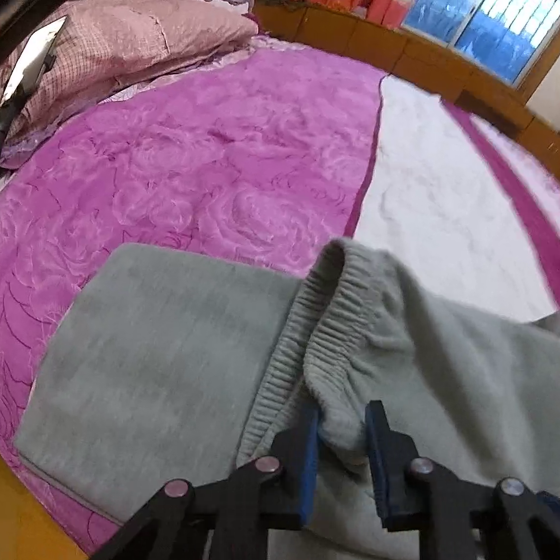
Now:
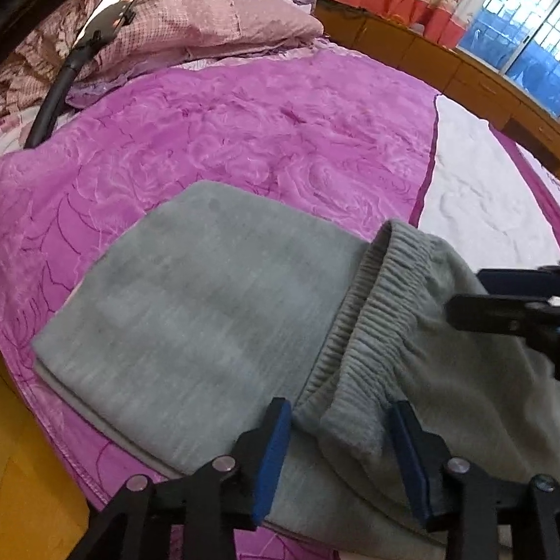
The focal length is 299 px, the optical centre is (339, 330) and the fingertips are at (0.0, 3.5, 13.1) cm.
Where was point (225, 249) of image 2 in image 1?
[149, 319]
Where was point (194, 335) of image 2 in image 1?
[135, 411]
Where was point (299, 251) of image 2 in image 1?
[220, 305]
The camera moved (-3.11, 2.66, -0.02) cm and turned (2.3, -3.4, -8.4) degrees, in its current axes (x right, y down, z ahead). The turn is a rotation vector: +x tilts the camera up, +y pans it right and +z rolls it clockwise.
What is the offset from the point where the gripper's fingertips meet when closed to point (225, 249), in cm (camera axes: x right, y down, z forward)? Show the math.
In image 1: (149, 319)
Lens distortion: noticeable, but triangulation still works here
Without the rotation = (149, 319) rotated by (-2.3, 3.4, 8.4) degrees = (176, 306)
Parallax in y = 306 - 249 = 57 px
Pixels from centre = 306 - 330 = -24 px
Depth = (focal length * move down - pixels from centre * move ahead) / parallax = (299 * 2.66 - (-24) * (-0.02)) / 57 = (795.34 - 0.48) / 57 = 794.86 / 57 = 13.9 cm
Right of the camera: about -5.7 cm
Down from the camera: about -4.1 cm
From the fingertips = (right, down, depth) - fingertips = (-5.7, -4.1, 13.9) - (0.0, 3.5, 13.1) = (-5.7, -7.6, 0.8) cm
Between the fingers? no
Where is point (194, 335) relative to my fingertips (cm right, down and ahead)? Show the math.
In image 1: (135, 411)
Lens distortion: too large to triangulate
Depth: about 11.3 cm
Right of the camera: about -6.0 cm
Down from the camera: about 0.2 cm
From the fingertips = (right, down, depth) - fingertips = (-6.0, 0.2, 11.3) - (0.0, 3.5, 13.1) = (-6.0, -3.3, -1.8) cm
Between the fingers? no
